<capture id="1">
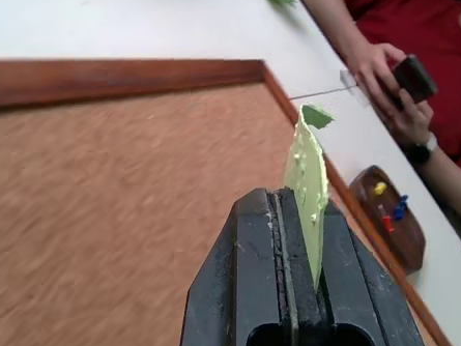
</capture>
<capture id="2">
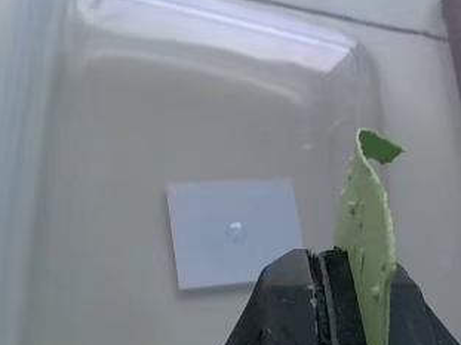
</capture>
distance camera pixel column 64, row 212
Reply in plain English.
Maybe 6.6 inches.
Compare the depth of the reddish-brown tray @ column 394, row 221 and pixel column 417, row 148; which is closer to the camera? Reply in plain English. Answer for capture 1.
The reddish-brown tray @ column 394, row 221 is the nearer one.
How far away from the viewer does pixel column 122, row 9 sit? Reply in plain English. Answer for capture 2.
Maybe 7.9 inches.
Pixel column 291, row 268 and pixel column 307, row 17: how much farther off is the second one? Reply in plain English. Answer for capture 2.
Around 5.8 inches deeper.
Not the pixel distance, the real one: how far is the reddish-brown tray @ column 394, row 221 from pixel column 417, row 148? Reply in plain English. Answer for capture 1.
About 18.5 inches, straight-line.
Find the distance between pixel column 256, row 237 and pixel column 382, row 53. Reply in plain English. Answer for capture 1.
That's roughly 29.3 inches.
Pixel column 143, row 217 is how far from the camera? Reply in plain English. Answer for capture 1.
The camera is 6.1 inches from pixel column 143, row 217.
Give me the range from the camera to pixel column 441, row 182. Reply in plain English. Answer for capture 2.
Roughly 8.7 inches from the viewpoint.
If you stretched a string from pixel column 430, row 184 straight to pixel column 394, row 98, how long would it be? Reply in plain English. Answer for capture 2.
I'd say 1.4 inches.
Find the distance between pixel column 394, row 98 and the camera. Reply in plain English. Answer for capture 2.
Depth: 9.0 inches.
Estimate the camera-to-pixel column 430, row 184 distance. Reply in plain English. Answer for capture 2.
Around 8.6 inches.
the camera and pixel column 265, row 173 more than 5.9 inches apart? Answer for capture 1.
yes
